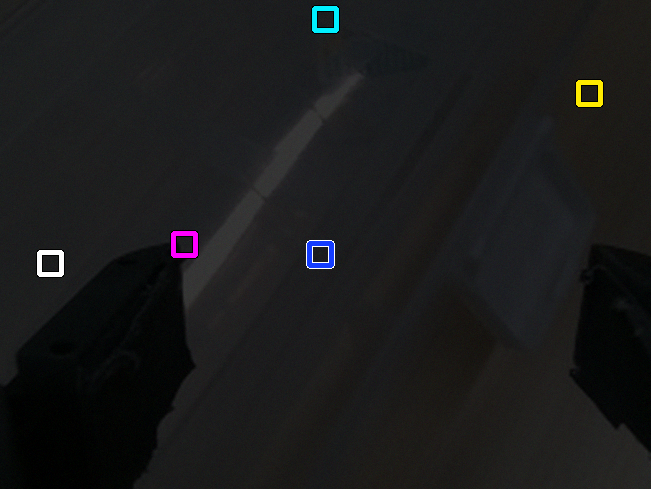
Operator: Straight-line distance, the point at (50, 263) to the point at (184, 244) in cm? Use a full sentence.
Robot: Going straight from the point at (50, 263) to the point at (184, 244) covers 7.4 centimeters.
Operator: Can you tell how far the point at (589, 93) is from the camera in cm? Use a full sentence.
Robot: In camera coordinates, the point at (589, 93) has a depth of 32.7 centimeters.
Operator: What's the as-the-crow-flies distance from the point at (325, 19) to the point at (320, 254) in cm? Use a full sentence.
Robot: The real-world distance between the point at (325, 19) and the point at (320, 254) is approximately 17.9 centimeters.
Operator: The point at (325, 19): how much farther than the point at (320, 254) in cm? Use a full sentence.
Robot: Along the optical axis, the point at (325, 19) is offset behind the point at (320, 254) by 8.9 centimeters.
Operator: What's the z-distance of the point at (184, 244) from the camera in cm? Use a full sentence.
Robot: In camera coordinates, the point at (184, 244) has a depth of 30.4 centimeters.
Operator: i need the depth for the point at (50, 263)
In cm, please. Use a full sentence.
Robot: The depth of the point at (50, 263) is 30.8 centimeters.
